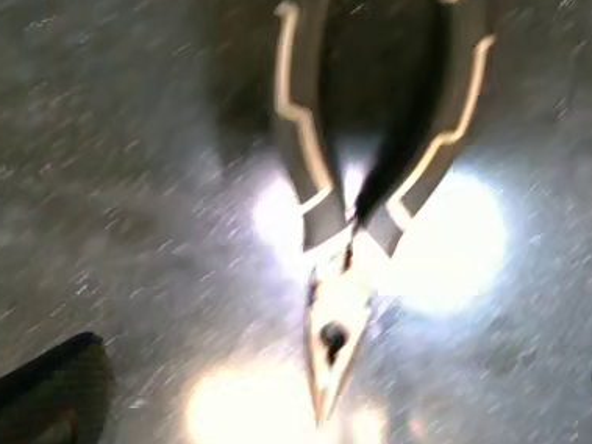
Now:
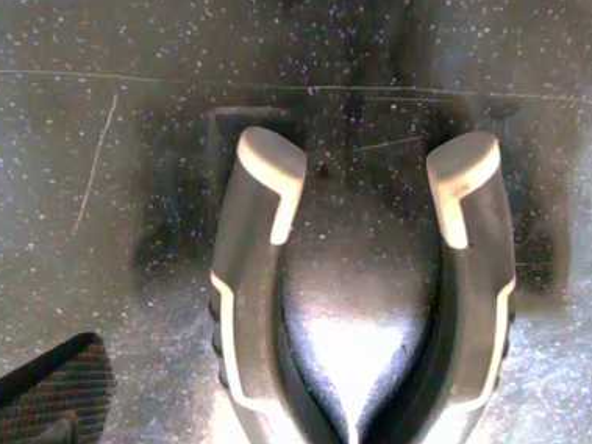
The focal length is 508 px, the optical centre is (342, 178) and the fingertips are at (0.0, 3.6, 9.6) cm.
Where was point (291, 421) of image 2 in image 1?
[319, 135]
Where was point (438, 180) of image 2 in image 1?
out of view
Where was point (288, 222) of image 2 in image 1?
out of view
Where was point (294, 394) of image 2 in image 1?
[323, 118]
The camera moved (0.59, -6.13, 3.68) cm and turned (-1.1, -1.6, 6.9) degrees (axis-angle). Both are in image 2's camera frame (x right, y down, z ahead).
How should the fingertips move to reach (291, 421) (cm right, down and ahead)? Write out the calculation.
In image 1: (319, 135)
Lens distortion: small
Without the rotation = (319, 135) rotated by (1.1, 1.6, -6.9) degrees = (328, 127)
Shift in y = 127 - 421 = -294 px
Pixels from centre = 127 - 178 = -51 px
Depth = (focal length · move down - pixels from centre · move ahead) / shift = (508 · (-6.13) - (-51) · 3.68) / (-294) = (-3114.04 - (-187.68)) / (-294) = -2926.36 / (-294) = 10.0 cm
Right of the camera = (x - centre x) · depth / focal length = (291 - 342) · 10.0 / 508 = -1.0 cm
Down from the camera = (y - centre y) · depth / focal length = (421 - 178) · 10.0 / 508 = 4.8 cm
Offset = (right, down, depth) - fingertips = (-1.0, 4.8, 10.0) - (0.0, 3.6, 9.6) = (-1.0, 1.2, 0.4) cm
Is that point where the fingertips would close? maybe
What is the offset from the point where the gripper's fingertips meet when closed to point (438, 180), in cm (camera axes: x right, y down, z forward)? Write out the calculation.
In image 1: out of view, so can't triangulate
Depth ≈ 8.3 cm
Right of the camera = (x - centre x) · depth / focal length = (438 - 342) · 8.3 / 508 = 1.6 cm
Down from the camera = (y - centre y) · depth / focal length = (180 - 178) · 8.3 / 508 = 0.0 cm
Offset = (right, down, depth) - fingertips = (1.6, 0.0, 8.3) - (0.0, 3.6, 9.6) = (1.6, -3.6, -1.3) cm
Is that point where the fingertips would close? no
